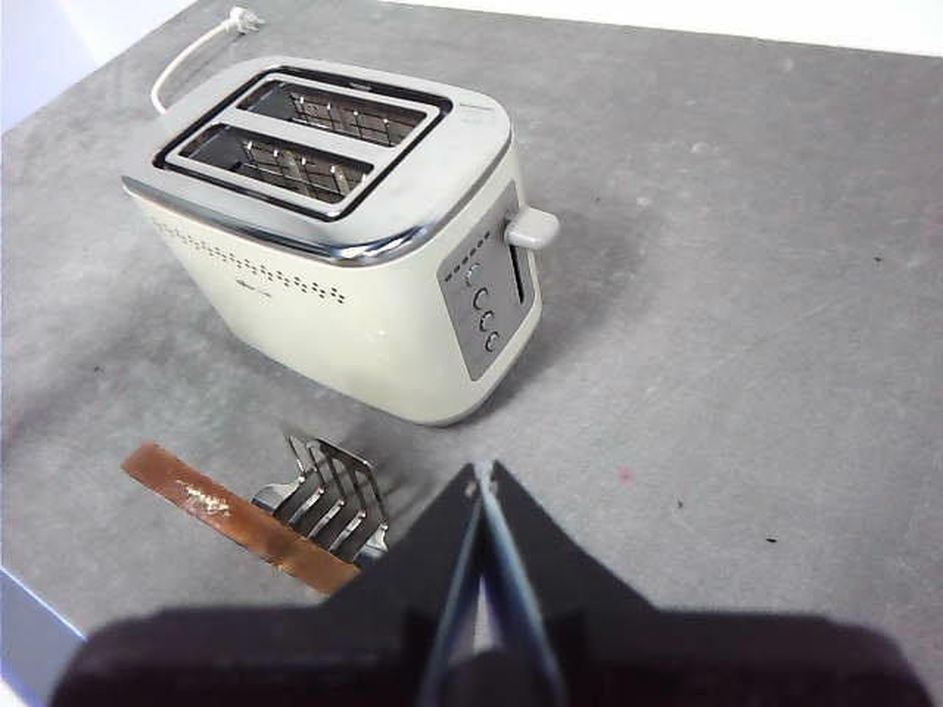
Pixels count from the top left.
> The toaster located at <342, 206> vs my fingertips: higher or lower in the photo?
Higher.
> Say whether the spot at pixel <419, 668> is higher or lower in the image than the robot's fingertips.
Lower.
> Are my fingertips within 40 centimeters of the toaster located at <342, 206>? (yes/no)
Yes.
